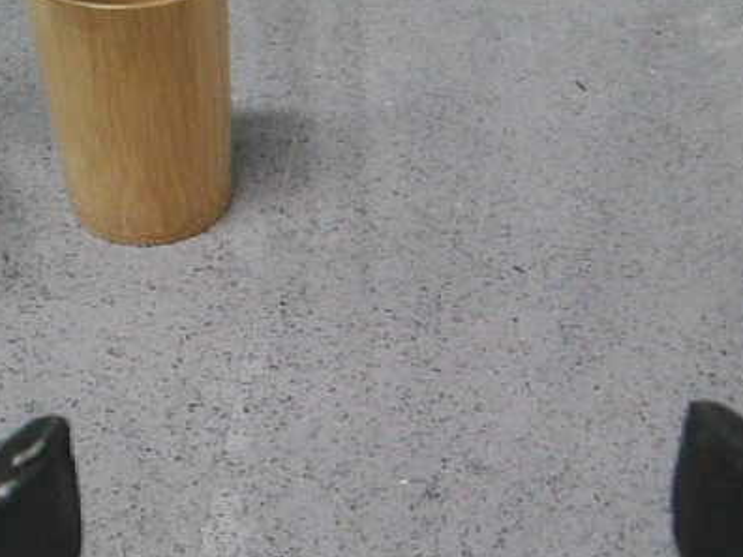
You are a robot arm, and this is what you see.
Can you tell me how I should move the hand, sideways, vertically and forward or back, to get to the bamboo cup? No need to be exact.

Head 101 mm left, 4 mm up and 266 mm forward.

